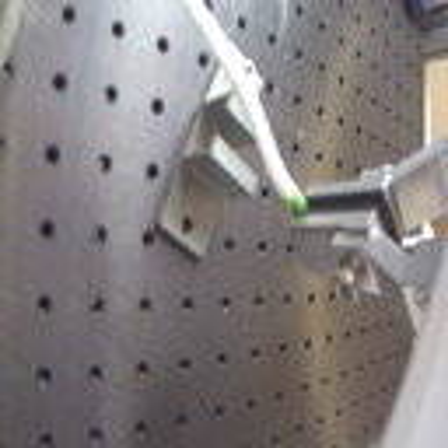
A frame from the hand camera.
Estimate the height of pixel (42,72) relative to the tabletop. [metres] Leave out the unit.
0.000
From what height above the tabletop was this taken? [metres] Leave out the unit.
0.165
